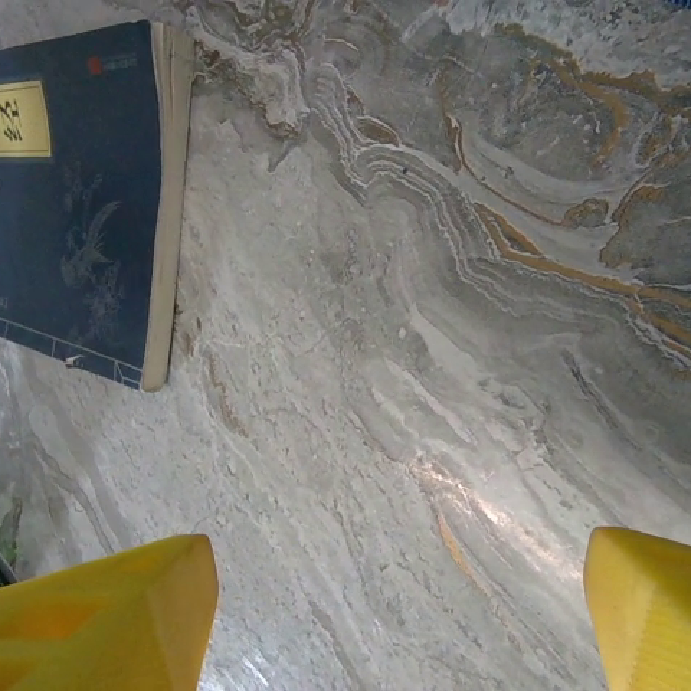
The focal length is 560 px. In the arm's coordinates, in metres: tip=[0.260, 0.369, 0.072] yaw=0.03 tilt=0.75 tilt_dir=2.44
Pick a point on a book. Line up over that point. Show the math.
Book: pixel (62, 202)
Spot straight below the gripper: (525, 494)
Offset right in the image ≈ -0.196 m
Offset up in the image ≈ 0.104 m
Image right, in the arm's axes = (cos(yaw), sin(yaw)) = (cos(0.03), sin(0.03)) = (1.000, 0.030)
Image up, in the arm's axes = (-sin(yaw), cos(yaw)) = (-0.030, 1.000)
Move = offset right · image right + offset up · image up = -0.196 · (1.000, 0.030) + 0.104 · (-0.030, 1.000) = (-0.199, 0.098) m
Target = tip + move = (0.260, 0.369) + (-0.199, 0.098) = (0.061, 0.467) m
Distance to move = √((-0.199)² + 0.098²) = 0.222 m
Lined up to begin with (within 0.02 m)? 0.222 ≥ 0.02, so no
